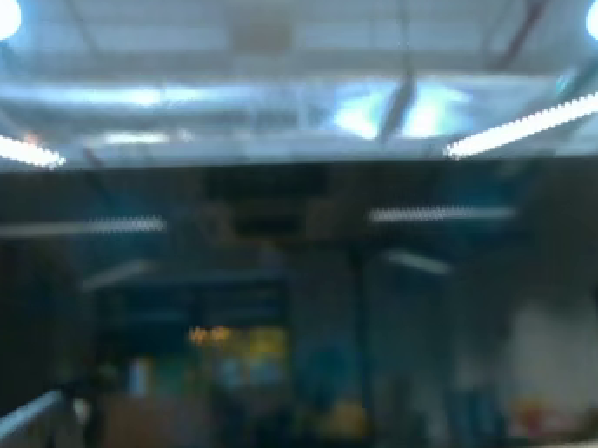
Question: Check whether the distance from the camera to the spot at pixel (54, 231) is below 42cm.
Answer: nope

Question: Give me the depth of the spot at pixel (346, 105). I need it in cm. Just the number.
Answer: 63.4

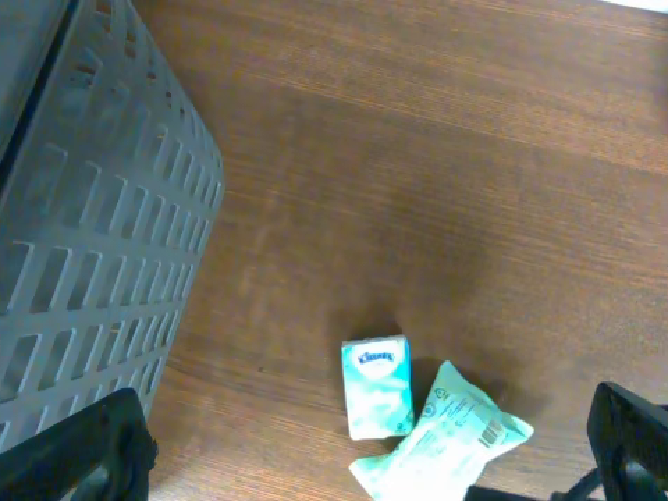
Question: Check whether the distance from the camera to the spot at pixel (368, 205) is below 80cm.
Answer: yep

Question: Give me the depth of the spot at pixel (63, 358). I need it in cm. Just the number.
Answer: 22.7

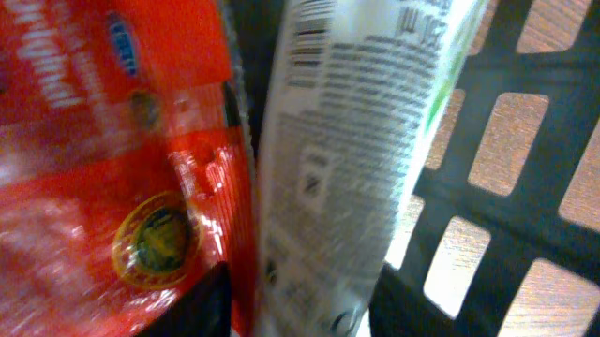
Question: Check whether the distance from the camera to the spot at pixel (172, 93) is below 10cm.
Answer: yep

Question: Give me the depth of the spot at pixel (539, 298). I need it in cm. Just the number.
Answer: 23.4

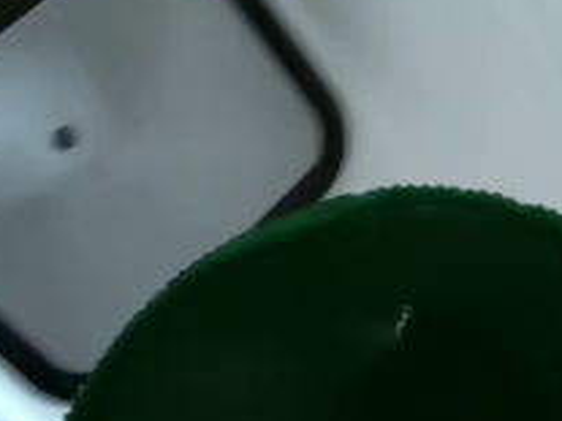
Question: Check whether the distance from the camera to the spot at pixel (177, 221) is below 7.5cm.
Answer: nope

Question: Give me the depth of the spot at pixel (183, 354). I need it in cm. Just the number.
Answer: 7.4

